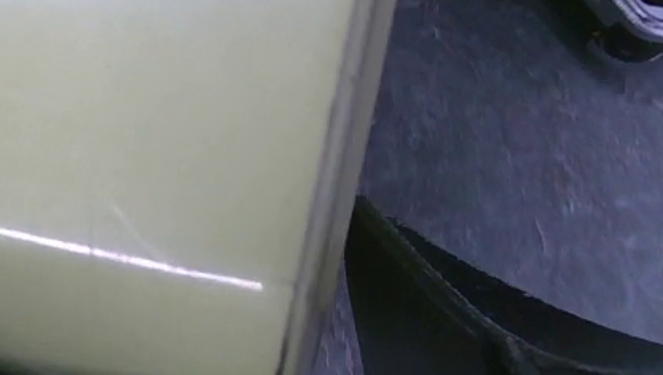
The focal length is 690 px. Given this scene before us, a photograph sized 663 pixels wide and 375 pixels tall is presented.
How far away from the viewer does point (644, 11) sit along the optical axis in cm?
19.9

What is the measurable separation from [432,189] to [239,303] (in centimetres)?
16.5

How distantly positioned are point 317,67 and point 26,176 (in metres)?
0.03

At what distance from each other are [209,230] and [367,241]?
62 millimetres

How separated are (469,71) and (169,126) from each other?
0.18 meters

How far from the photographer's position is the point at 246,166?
7.2 centimetres

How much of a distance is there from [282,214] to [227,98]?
0.044 ft

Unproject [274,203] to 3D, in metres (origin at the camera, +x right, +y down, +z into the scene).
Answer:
(-0.006, 0.002, 0.072)

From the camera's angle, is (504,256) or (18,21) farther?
(504,256)

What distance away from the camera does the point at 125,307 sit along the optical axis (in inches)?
2.79

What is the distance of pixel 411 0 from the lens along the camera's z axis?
9.59 inches

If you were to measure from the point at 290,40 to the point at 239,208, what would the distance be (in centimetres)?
1.8

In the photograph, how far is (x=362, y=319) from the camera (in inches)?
5.40

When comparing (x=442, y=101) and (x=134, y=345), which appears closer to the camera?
(x=134, y=345)

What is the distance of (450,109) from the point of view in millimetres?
236

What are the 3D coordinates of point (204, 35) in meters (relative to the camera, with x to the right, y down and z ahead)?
(-0.013, -0.016, 0.071)

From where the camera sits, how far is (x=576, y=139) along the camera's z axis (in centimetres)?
23.4

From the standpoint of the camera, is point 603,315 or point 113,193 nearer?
point 113,193

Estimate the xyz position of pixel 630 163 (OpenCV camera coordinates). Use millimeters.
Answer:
(91, -8, 233)

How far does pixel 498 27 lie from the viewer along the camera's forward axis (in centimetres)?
24.1

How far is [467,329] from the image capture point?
84mm
